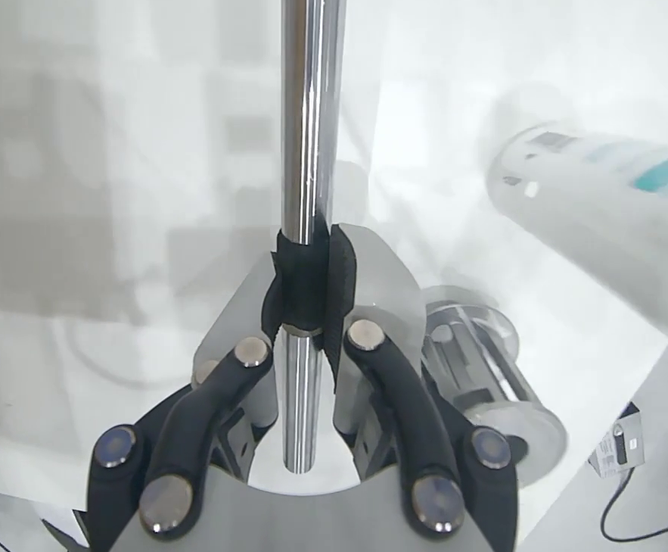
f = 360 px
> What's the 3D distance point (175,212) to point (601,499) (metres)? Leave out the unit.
1.568
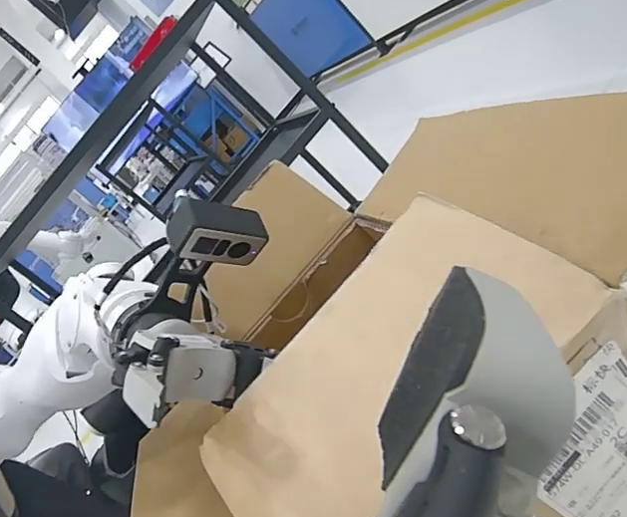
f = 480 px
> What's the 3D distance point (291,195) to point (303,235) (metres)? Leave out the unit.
0.049
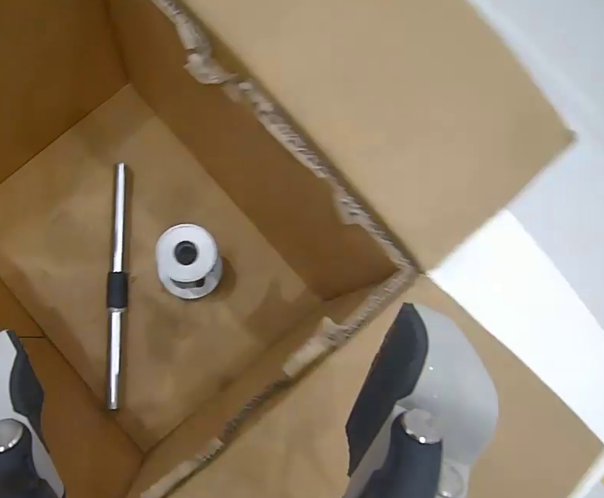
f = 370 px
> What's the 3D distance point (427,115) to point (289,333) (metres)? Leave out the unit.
0.192
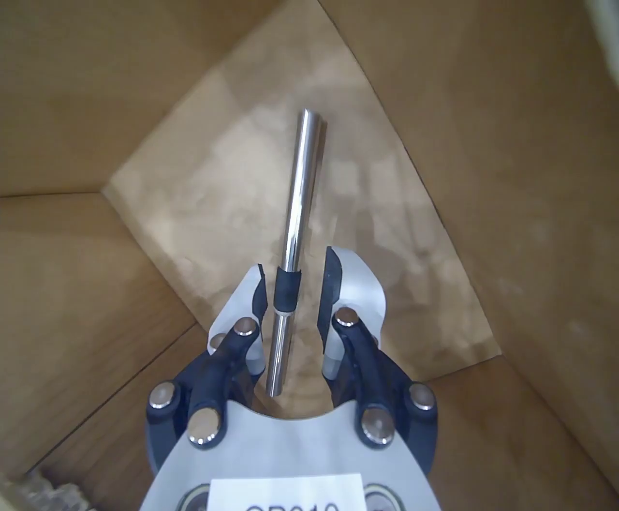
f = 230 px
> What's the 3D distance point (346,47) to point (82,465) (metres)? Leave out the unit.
0.277
